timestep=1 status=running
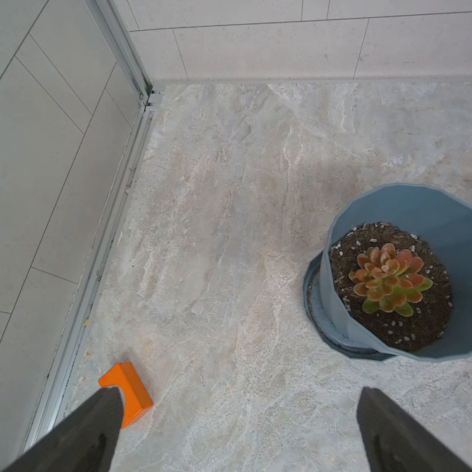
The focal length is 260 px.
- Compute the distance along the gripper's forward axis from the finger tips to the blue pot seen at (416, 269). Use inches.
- Approx. 5.6 inches
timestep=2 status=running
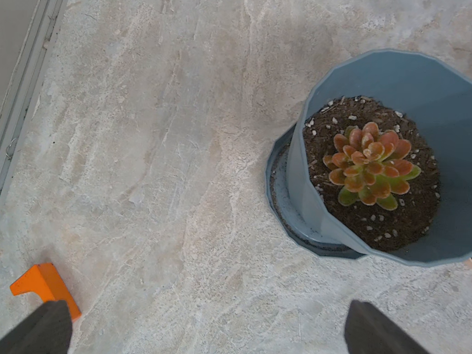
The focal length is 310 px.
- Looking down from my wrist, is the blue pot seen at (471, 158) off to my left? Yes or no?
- No
